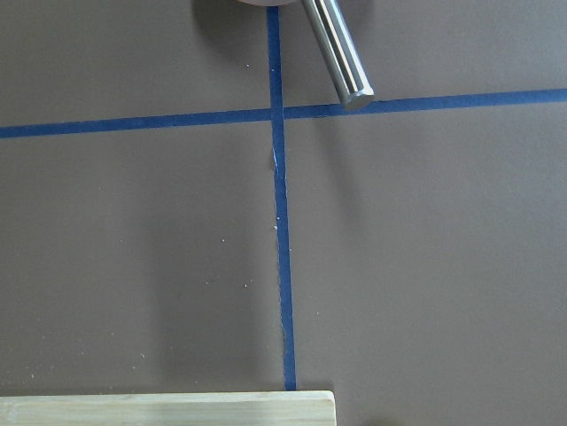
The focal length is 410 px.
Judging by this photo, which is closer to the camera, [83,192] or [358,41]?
[358,41]

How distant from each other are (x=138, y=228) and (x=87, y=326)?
99 mm

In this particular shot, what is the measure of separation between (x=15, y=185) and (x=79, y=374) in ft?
0.579

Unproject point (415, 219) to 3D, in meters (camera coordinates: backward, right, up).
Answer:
(-0.336, 0.108, -0.007)

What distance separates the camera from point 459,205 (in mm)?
333

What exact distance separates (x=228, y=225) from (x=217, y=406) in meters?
0.149

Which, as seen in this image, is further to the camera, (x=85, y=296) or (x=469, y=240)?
(x=85, y=296)

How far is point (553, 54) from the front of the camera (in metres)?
0.324

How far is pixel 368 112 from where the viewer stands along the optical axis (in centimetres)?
33.6

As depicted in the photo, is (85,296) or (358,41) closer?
(358,41)

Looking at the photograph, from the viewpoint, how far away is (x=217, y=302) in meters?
0.351

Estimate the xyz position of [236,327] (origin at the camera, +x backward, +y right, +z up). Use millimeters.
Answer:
(-351, -42, -99)

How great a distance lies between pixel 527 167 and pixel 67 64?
394 millimetres

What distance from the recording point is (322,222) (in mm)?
342

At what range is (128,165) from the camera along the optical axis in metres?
0.353

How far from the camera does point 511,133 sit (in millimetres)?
328

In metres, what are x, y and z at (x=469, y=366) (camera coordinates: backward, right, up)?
(-0.337, 0.152, -0.128)

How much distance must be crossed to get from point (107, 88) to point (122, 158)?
0.061 m

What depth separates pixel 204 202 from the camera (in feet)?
1.145

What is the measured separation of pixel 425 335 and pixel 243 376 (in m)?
0.158

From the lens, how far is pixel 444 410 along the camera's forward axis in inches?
13.38
